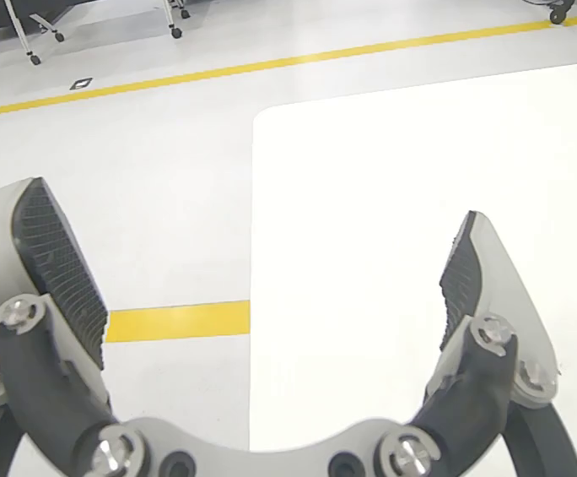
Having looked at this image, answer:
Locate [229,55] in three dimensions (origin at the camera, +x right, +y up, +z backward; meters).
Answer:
(-0.356, 1.100, -2.310)

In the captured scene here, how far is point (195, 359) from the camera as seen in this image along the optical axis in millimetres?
1152

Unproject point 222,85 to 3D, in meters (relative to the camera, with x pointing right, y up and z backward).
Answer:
(-0.355, 0.820, -2.083)

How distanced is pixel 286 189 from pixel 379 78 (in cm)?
171.1

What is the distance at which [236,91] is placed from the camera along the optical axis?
2.014 m

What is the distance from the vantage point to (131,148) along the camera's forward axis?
1.839 metres

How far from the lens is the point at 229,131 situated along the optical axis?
1.807m

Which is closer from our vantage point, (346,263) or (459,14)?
(346,263)

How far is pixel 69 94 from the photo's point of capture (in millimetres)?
2307

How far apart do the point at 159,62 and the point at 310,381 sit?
2.545 meters

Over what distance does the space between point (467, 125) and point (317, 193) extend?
0.187m

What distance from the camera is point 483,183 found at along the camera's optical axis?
1.247 ft

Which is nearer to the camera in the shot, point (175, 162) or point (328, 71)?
point (175, 162)

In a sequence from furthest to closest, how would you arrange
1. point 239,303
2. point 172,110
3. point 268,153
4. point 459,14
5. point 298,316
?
1. point 459,14
2. point 172,110
3. point 239,303
4. point 268,153
5. point 298,316

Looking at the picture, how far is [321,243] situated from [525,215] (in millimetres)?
177

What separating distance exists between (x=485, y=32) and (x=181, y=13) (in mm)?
2089

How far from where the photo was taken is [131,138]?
189.5 centimetres

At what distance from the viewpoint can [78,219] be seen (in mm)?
1577

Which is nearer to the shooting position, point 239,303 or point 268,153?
point 268,153

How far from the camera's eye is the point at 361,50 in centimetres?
210.5

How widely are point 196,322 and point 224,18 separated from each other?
2.347m

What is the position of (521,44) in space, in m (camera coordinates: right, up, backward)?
(1.149, 0.947, -1.900)

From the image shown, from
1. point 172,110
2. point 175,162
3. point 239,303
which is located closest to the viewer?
point 239,303
